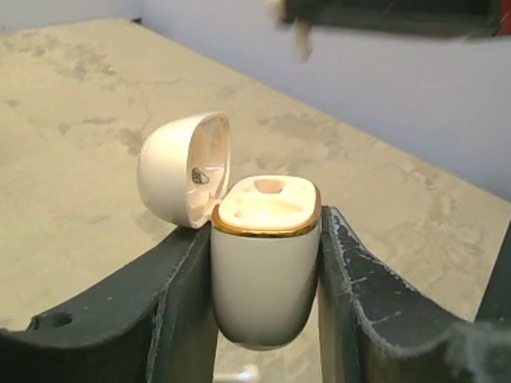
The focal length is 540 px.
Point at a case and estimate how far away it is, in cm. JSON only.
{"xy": [265, 277], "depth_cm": 11.0}
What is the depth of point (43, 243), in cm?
42.6
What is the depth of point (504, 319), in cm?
50.3
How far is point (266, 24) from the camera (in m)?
0.864
